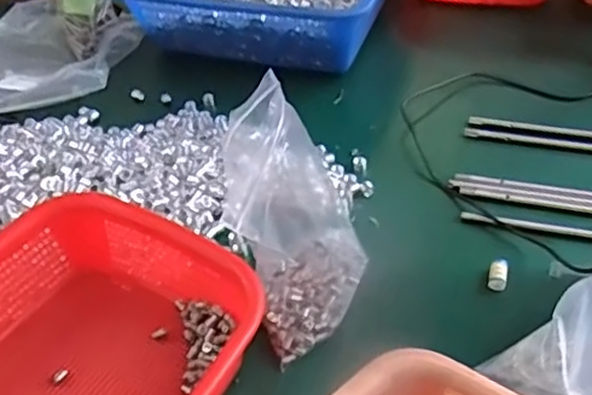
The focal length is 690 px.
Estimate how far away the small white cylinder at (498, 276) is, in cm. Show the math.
Edge pixels: (499, 259), (496, 292)
Actual span ~ 2.6 cm
Apparent span = sqrt((499 - 496)**2 + (292 - 259)**2) = 33 px
Distance from the camera = focal length * actual span / apparent span = 690 * 2.6 / 33 = 54.4 cm
